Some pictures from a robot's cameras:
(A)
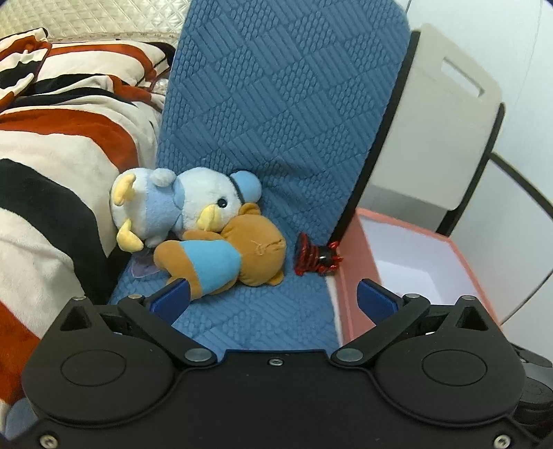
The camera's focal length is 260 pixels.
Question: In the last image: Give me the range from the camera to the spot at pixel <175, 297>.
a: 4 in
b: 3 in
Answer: a

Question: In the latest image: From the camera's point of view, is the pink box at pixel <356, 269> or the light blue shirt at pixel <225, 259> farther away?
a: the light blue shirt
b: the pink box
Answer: b

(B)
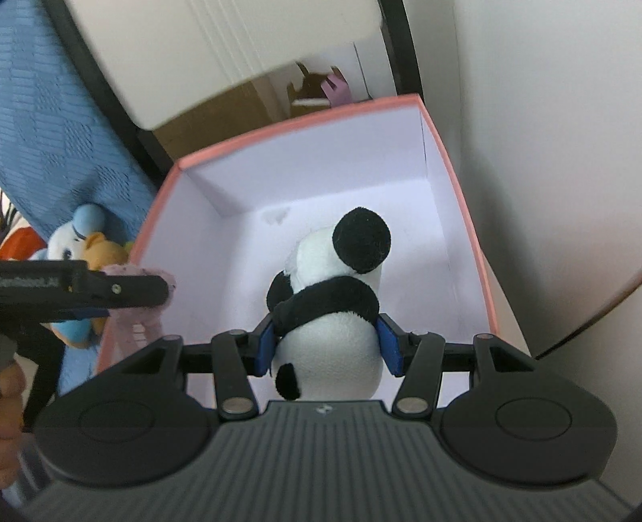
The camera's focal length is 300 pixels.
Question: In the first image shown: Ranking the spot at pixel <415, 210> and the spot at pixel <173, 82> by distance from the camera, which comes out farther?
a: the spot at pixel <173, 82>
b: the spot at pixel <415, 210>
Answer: b

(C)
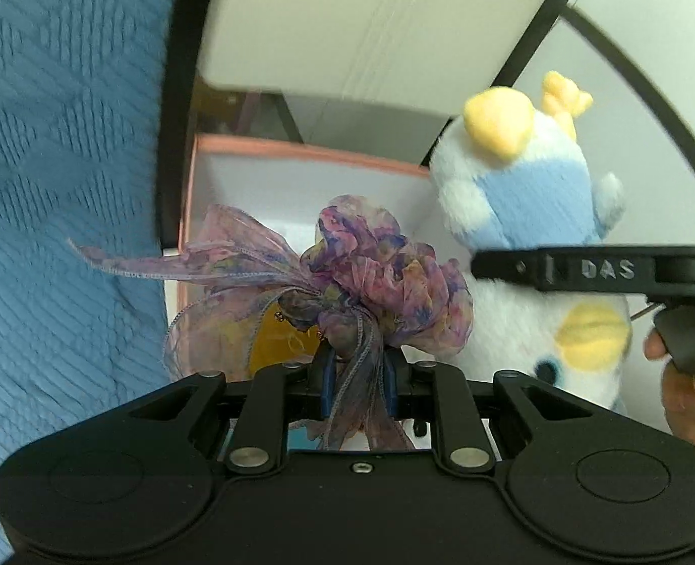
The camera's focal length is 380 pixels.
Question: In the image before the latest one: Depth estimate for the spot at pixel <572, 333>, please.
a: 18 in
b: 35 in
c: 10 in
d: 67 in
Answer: c

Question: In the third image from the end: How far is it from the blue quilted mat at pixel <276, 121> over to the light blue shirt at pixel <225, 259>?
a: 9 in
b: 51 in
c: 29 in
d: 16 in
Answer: a

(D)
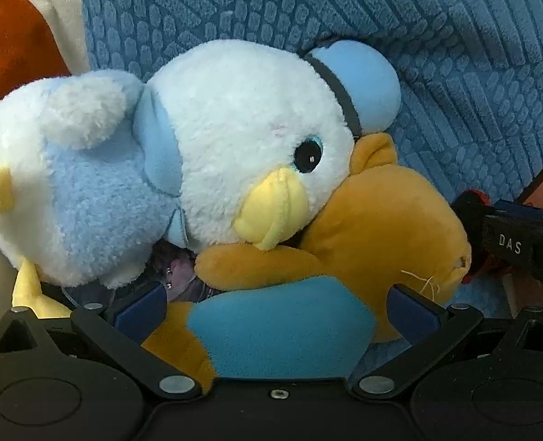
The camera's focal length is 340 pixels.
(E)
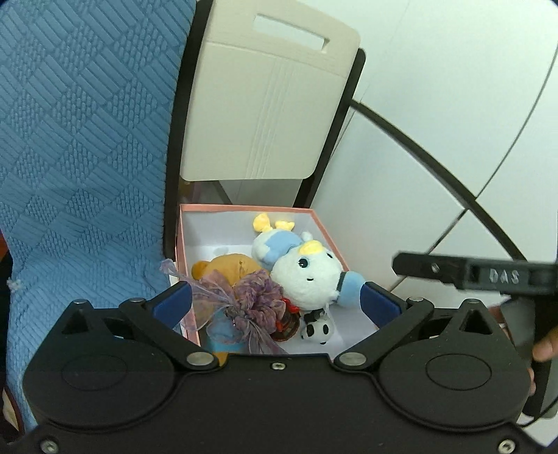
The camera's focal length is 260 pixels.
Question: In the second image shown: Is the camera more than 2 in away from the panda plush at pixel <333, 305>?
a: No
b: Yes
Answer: b

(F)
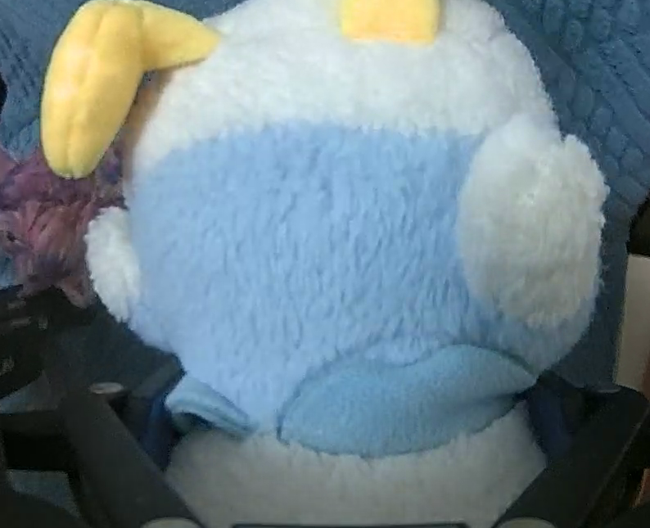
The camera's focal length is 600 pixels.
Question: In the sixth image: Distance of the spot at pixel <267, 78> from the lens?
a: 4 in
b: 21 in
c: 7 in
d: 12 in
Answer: a

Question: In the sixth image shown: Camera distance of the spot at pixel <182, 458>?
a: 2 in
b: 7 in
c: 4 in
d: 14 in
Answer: c

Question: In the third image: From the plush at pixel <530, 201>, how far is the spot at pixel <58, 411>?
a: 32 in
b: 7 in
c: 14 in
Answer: c

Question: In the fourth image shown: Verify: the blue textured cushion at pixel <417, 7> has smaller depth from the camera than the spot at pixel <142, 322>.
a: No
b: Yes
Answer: a

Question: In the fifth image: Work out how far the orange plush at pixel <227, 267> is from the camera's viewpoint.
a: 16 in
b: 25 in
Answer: a

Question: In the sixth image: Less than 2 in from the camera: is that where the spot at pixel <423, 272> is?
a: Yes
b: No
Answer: b

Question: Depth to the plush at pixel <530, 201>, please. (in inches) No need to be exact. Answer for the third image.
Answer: 6 in

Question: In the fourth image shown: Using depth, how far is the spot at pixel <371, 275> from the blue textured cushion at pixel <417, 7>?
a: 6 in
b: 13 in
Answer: a

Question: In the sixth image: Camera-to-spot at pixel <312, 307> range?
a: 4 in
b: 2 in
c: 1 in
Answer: a

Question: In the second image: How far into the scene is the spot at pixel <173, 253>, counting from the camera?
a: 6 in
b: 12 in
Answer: b

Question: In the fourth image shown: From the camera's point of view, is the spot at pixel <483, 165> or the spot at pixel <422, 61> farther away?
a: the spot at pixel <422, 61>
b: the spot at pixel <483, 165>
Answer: b

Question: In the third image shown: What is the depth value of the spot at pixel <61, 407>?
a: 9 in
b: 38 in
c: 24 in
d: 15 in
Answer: a

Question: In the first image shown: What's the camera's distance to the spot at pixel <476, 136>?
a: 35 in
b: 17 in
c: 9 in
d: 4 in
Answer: b

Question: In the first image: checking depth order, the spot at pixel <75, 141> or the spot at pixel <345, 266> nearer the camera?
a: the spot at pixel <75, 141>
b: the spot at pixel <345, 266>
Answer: a

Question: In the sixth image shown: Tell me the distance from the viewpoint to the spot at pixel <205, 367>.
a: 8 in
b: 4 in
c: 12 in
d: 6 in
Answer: b

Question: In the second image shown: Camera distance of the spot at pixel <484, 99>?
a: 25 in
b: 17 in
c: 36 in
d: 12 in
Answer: d

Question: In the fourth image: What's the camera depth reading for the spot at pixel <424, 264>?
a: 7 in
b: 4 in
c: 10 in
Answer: a

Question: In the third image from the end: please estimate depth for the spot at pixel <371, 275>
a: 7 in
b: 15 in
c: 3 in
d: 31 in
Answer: a

